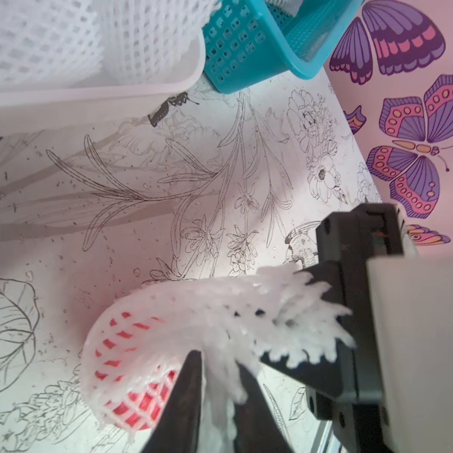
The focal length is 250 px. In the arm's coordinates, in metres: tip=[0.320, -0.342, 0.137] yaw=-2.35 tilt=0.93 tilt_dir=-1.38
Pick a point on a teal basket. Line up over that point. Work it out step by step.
Teal basket: at (259, 43)
Where the gripper would land: (118, 330)
Gap right in the picture: about 0.066 m
Gap up in the picture: about 0.214 m
Picture right, in the arm's axes = (cos(yaw), sin(yaw)) = (cos(-2.35), sin(-2.35)) = (-0.703, -0.711)
Picture up, in the arm's axes = (-sin(yaw), cos(yaw)) = (0.711, -0.703)
Move = gap right * picture right + gap up * picture up = 0.066 * (-0.703, -0.711) + 0.214 * (0.711, -0.703) = (0.106, -0.197) m
Target = tip + move = (0.320, -0.342) + (0.106, -0.197) = (0.426, -0.539) m
Distance to move = sqrt(0.106^2 + (-0.197)^2) = 0.224 m
Lined up before moving (within 0.02 m)? 0.224 >= 0.02, so no
